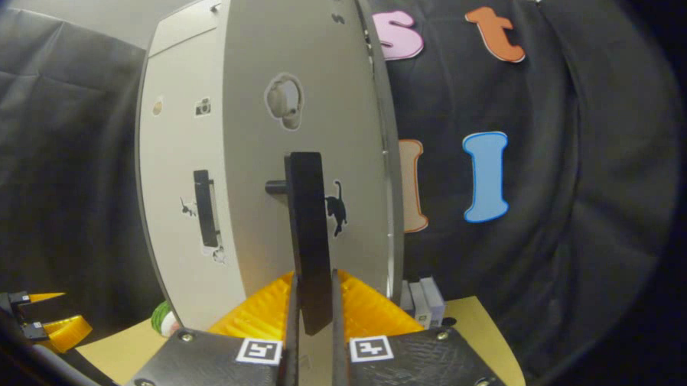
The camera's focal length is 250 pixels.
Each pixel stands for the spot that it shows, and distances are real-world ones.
1. I want to know how far pixel (402, 331) is from pixel (301, 97).
About 6.3 inches, straight-line.
2. I need the depth offset of pixel (301, 97) relative to pixel (402, 331), please.
by 2.6 inches
3. Can you tell how far pixel (343, 286) is from the camera?
The camera is 5.0 inches from pixel (343, 286).
4. is pixel (235, 322) further away than 2 inches from cam
Yes
5. How far apart, point to point, are pixel (343, 286) and pixel (470, 73)?
15.6 inches or so.
6. What distance separates pixel (323, 293) from the camera?
About 5.2 inches.
